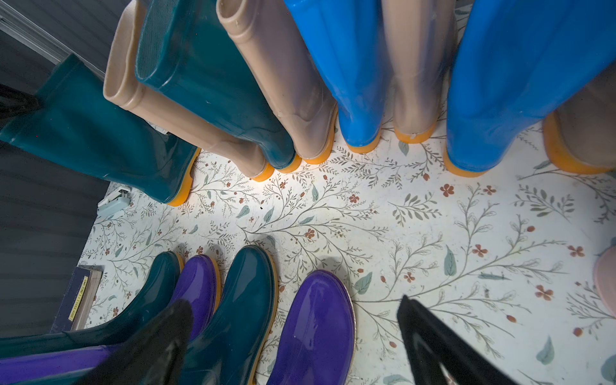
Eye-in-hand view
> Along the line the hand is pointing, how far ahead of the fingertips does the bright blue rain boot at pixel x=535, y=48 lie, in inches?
3.7 in in the pointing direction.
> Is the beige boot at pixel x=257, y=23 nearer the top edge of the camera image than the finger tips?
Yes.
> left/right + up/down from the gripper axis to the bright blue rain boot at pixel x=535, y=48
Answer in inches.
You'd move 5.7 in to the right and 3.9 in up.
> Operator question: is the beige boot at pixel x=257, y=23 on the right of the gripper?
no
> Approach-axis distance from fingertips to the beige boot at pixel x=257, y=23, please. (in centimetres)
Close to 14.5 cm.
